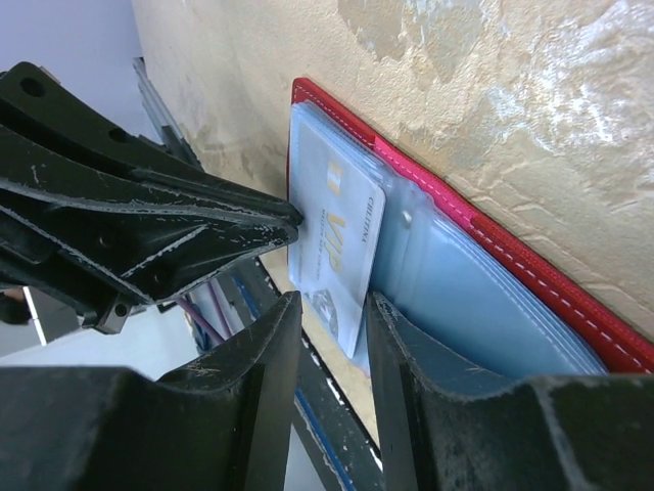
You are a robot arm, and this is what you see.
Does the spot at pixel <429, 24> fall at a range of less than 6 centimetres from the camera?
no
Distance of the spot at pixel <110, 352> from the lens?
267.7 centimetres
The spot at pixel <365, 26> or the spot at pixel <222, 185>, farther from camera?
the spot at pixel <222, 185>
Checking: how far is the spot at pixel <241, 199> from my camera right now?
16.2 centimetres
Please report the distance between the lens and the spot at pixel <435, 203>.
10.9 centimetres
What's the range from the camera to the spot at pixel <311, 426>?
27.2 centimetres
